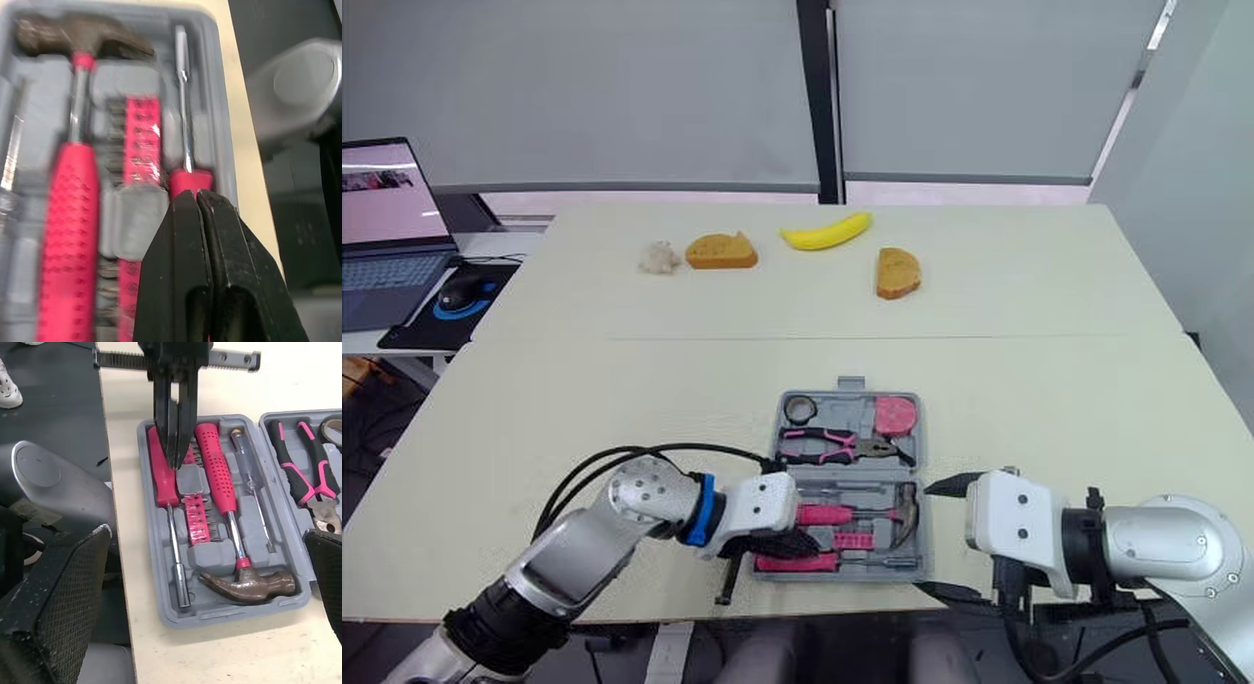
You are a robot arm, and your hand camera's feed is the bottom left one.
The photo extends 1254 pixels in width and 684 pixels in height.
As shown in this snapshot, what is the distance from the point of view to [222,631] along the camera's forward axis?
0.22 metres

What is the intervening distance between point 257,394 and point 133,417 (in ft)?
0.50

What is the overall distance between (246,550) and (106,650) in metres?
0.21

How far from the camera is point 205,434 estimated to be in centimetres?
28.4

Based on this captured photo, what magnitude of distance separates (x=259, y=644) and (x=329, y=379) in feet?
1.13

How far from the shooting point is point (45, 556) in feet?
0.23

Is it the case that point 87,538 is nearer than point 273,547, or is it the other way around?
point 87,538

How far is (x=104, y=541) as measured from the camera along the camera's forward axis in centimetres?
9.6

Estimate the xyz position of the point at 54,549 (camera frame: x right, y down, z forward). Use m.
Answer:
(-0.030, 0.009, 0.074)

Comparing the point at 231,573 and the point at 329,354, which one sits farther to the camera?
the point at 329,354

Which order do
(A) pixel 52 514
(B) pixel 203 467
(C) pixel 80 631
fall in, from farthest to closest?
(A) pixel 52 514, (B) pixel 203 467, (C) pixel 80 631

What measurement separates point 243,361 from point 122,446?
140 mm

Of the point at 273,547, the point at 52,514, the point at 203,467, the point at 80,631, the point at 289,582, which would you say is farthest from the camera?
the point at 52,514

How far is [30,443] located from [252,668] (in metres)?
0.34

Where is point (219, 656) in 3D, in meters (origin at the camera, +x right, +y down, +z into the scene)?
(0.037, 0.109, 0.214)

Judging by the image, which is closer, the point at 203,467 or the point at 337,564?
the point at 337,564

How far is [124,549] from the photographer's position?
250 mm

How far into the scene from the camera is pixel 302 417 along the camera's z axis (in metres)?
0.30

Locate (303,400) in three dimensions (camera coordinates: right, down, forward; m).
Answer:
(0.164, -0.140, 0.342)

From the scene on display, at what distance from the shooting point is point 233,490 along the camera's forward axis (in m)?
0.26

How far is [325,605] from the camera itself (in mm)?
86

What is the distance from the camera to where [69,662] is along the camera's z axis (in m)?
0.07

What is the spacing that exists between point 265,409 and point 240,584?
0.22m
